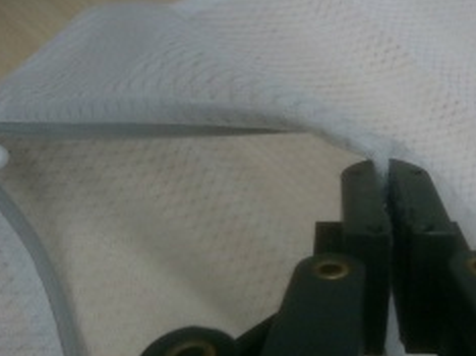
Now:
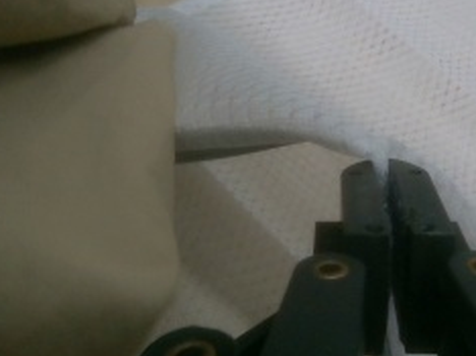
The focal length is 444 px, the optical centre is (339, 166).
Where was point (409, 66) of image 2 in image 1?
[411, 77]
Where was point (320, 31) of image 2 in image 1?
[324, 36]
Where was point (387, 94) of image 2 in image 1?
[388, 104]
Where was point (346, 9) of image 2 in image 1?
[351, 16]
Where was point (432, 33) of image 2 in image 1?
[433, 46]
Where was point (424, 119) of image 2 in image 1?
[422, 130]
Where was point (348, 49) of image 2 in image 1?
[352, 56]
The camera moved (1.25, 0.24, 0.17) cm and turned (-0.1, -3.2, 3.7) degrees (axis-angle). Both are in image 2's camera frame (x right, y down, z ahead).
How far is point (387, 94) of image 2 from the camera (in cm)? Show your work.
Same point in image 1: (388, 104)
Lens distortion: small
Corrected for the turn = (388, 104) rotated by (0.1, 3.2, -3.7) degrees = (409, 99)
Parallax in x = 409 − 387 = 22 px
Pixels from centre = 409 − 339 = 70 px
Depth = (focal length × move right − pixels from centre × move ahead) / parallax = (444 × 1.25 − 70 × 0.17) / 22 = (555 − 11.9) / 22 = 543.1 / 22 = 24.7 cm
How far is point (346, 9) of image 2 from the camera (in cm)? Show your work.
Same point in image 1: (351, 16)
Lens distortion: small
Corrected for the turn = (351, 16) rotated by (0.1, 3.2, -3.7) degrees = (366, 14)
Parallax in x = 366 − 346 = 20 px
Pixels from centre = 366 − 339 = 27 px
Depth = (focal length × move right − pixels from centre × move ahead) / parallax = (444 × 1.25 − 27 × 0.17) / 20 = (555 − 4.59) / 20 = 550.41 / 20 = 27.5 cm
